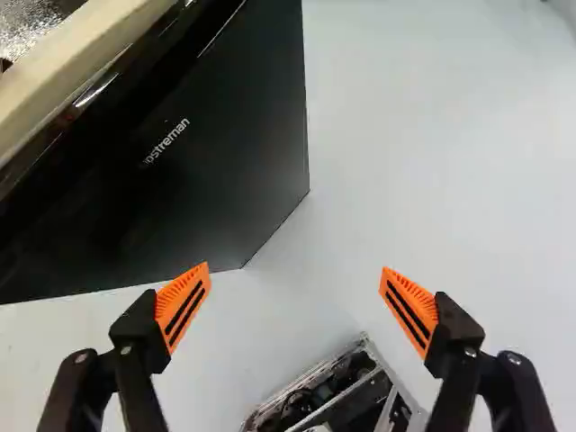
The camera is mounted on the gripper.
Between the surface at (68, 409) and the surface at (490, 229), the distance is 124 cm.
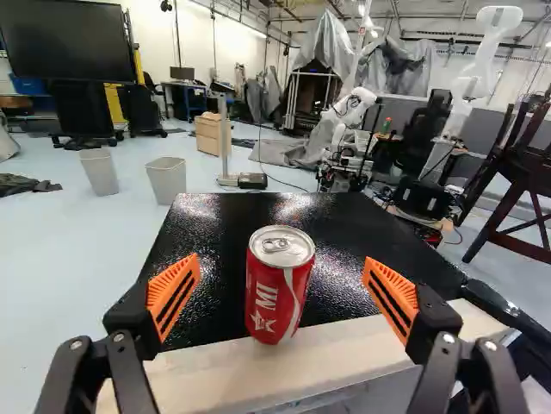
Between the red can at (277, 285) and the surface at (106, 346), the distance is 10 cm.
